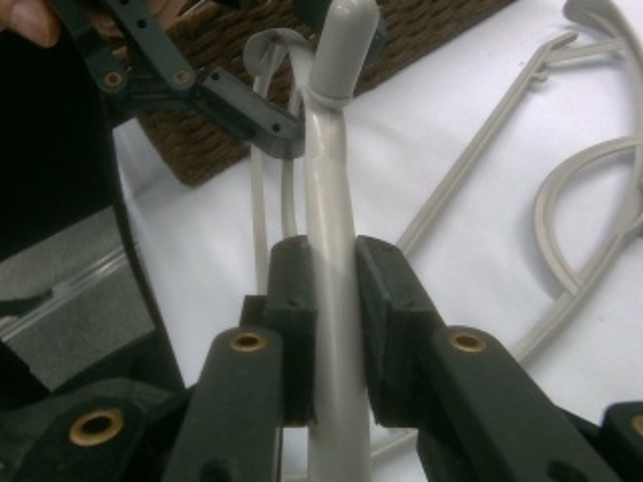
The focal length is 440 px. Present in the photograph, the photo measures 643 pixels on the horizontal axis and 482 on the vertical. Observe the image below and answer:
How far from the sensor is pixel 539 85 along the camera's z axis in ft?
1.10

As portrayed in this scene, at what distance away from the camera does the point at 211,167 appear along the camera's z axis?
37.0cm

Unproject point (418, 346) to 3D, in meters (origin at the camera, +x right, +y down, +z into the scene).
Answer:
(0.017, 0.018, 0.076)

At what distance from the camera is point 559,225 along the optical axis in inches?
10.01

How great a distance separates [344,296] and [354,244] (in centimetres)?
1.8

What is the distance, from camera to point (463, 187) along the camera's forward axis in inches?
11.45

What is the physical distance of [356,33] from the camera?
108 mm

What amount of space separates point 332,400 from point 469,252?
7.68 inches

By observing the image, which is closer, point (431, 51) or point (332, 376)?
point (332, 376)

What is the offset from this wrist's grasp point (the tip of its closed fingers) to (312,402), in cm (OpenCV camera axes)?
(-0.3, 2.4, -3.0)

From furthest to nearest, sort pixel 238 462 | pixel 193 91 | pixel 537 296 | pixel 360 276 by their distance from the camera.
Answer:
pixel 537 296
pixel 193 91
pixel 360 276
pixel 238 462

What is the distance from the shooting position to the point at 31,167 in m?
1.16

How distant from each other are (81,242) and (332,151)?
4.987ft

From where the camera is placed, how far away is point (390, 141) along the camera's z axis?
0.34m

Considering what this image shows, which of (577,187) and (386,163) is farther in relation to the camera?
(386,163)

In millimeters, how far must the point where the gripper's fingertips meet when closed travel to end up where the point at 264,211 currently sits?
207

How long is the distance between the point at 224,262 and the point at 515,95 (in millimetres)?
244

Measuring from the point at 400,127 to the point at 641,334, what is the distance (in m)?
0.21

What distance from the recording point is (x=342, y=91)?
0.13 meters

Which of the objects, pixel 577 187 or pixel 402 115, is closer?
pixel 577 187

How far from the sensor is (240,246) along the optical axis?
0.31m

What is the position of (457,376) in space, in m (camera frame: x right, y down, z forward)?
(0.019, 0.019, 0.063)

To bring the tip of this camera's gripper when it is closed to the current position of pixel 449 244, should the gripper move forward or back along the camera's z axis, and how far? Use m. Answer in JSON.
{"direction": "forward", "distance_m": 0.152}

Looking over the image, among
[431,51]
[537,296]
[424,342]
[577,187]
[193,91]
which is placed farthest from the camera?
[431,51]

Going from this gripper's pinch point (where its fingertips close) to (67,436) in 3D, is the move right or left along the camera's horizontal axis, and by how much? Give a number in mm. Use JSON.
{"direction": "left", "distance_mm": 32}

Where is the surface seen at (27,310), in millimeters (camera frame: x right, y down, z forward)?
(-894, 211, 1260)

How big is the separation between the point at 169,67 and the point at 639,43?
1.076ft
